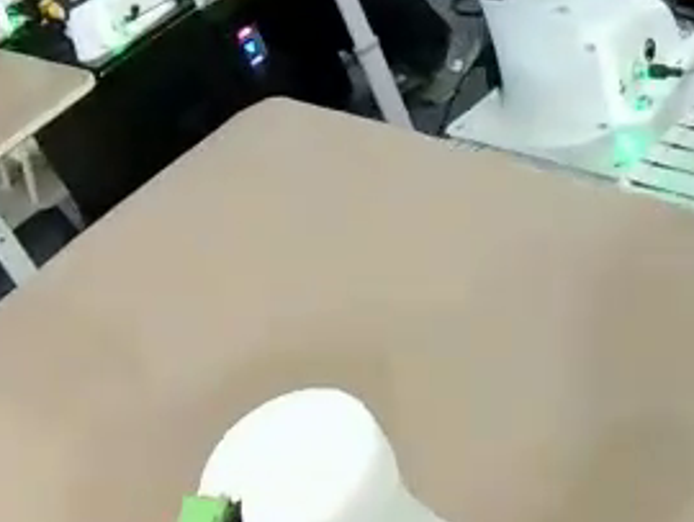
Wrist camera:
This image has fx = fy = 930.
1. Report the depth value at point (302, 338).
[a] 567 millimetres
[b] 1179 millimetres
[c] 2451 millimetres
a
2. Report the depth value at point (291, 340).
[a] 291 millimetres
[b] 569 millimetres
b
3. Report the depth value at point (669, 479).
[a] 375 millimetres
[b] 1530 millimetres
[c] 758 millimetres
a
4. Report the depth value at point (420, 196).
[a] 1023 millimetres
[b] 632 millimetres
b
